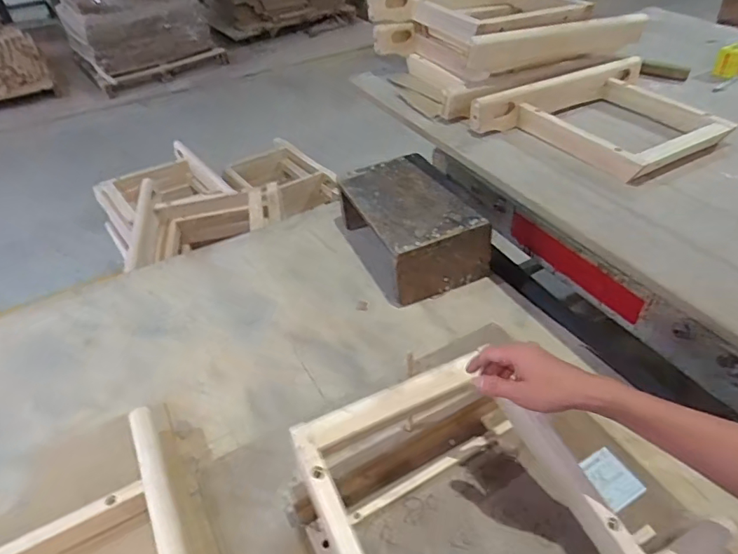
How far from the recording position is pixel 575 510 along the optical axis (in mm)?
581

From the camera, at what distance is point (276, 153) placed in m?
2.15

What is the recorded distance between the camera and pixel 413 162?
112.1cm

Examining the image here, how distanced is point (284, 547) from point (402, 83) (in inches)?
39.96

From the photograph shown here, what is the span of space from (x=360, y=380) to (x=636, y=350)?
50.7cm

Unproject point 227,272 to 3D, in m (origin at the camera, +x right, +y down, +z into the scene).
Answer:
(-0.312, -0.010, 1.109)

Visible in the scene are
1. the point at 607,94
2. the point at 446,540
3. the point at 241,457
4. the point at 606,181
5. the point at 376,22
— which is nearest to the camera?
the point at 446,540

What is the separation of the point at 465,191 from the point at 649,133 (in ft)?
1.35

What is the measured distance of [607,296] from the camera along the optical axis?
0.92m

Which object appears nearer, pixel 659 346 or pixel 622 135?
pixel 659 346

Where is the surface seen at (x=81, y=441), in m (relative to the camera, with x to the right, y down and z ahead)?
(-0.457, 0.262, 0.811)

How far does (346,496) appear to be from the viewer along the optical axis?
694mm

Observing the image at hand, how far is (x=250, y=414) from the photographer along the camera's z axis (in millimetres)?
823

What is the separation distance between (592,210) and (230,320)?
69.8 cm

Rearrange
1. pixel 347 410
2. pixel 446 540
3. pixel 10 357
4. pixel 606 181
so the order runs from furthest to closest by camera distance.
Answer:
pixel 10 357
pixel 606 181
pixel 446 540
pixel 347 410

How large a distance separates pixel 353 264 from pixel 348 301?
11.5 centimetres

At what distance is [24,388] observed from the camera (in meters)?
0.90

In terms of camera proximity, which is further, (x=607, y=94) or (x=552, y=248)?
(x=607, y=94)

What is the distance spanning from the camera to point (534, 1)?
1090 mm

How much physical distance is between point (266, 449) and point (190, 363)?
0.826 feet

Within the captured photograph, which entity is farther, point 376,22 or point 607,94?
point 376,22

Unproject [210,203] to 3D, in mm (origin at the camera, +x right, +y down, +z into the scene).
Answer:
(-441, -207, 1404)

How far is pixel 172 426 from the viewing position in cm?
82.4
